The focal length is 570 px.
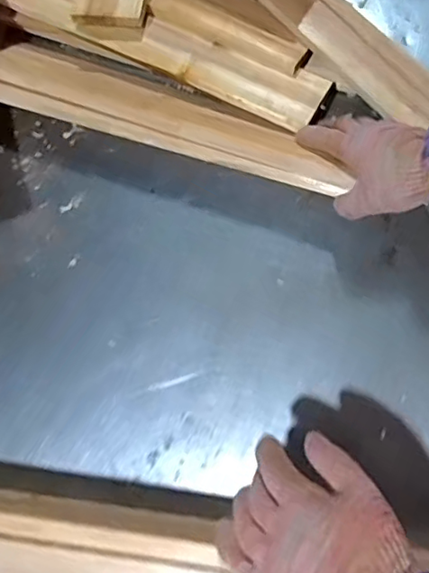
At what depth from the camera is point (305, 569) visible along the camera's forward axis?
0.444m

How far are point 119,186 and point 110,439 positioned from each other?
0.866 ft

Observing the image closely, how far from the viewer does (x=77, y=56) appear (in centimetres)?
70.8

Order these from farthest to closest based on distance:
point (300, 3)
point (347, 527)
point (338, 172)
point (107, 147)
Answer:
point (107, 147) > point (300, 3) > point (338, 172) > point (347, 527)

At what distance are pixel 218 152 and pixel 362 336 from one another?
0.244 metres

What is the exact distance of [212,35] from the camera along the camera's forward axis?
0.633 metres

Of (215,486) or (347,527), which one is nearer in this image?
(347,527)

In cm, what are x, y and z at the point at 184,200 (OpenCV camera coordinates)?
(-3.2, -10.1, 66.3)

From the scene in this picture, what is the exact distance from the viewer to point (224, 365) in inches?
24.92

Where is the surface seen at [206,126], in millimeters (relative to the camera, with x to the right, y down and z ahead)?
(-8, -173, 604)

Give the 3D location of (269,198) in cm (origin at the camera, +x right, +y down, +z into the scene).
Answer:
(6.4, -10.1, 65.0)

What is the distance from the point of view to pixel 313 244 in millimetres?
621

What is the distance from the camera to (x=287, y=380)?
0.617m

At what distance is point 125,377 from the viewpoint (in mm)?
653

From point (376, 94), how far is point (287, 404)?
1.108ft

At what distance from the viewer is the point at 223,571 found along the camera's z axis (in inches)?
20.47

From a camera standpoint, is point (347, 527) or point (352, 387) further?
point (352, 387)

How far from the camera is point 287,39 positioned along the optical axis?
2.015 feet

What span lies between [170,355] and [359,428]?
0.214 metres

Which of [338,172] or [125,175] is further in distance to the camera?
[125,175]

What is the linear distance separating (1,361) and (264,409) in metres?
0.283

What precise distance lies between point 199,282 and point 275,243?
0.304ft

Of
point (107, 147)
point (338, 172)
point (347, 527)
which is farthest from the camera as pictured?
point (107, 147)
